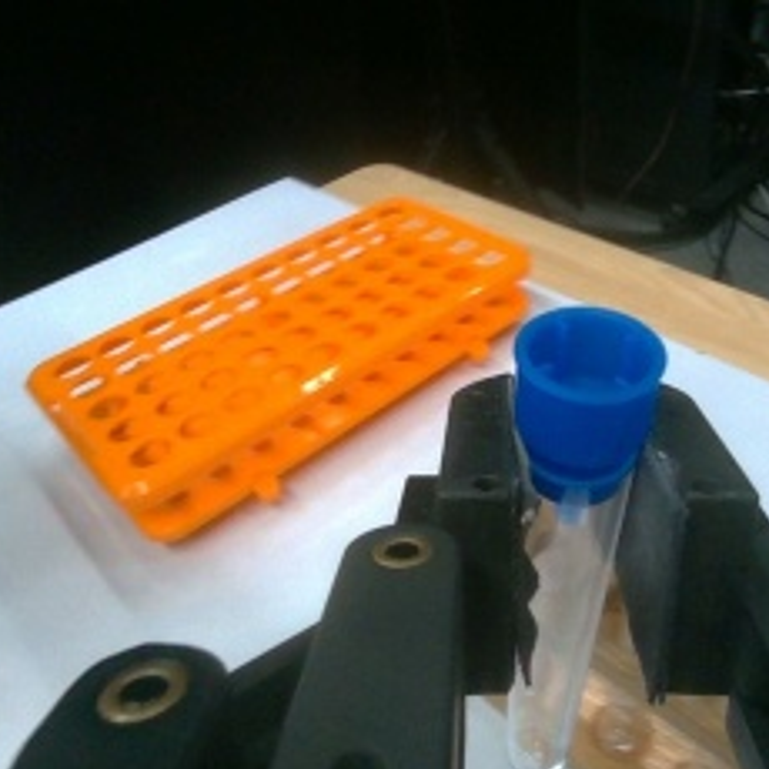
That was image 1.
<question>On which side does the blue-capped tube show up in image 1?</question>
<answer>Right</answer>
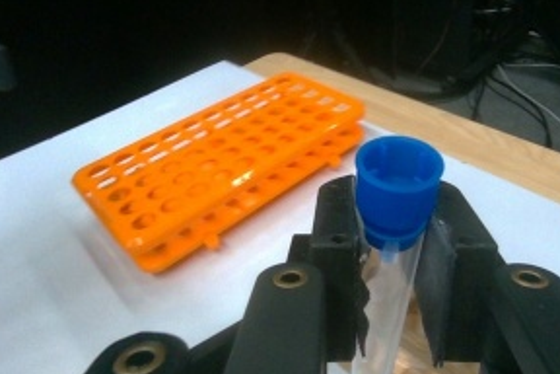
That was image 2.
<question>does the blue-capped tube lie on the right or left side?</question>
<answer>Right</answer>
